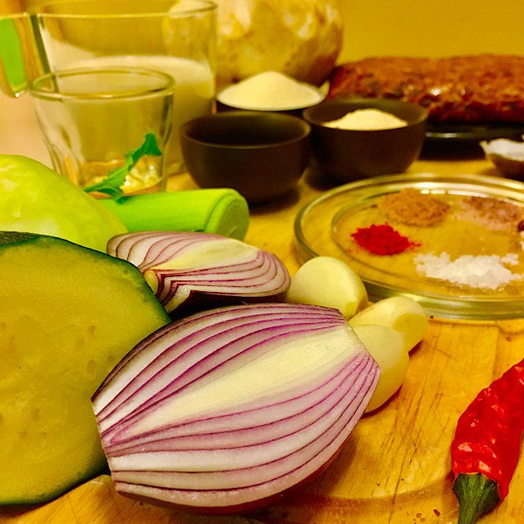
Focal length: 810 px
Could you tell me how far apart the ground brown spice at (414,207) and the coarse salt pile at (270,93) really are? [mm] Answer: They're about 97 millimeters apart.
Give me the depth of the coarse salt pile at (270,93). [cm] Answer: It's about 38 centimeters away.
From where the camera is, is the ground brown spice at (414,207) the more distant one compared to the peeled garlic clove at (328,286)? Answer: yes
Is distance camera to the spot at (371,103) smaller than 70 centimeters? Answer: yes
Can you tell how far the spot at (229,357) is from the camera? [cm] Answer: It's about 21 centimeters away.
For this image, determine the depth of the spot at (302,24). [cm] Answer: Maybe 41 centimeters.
